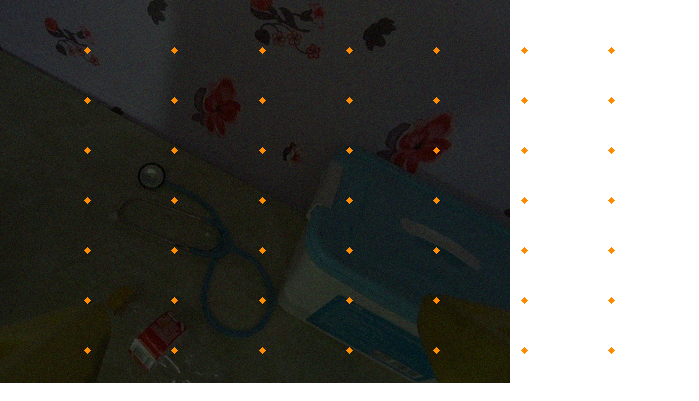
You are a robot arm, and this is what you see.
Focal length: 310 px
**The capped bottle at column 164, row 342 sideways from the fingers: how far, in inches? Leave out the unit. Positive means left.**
4.0

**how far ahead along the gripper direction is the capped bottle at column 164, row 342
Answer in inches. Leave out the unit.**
6.3

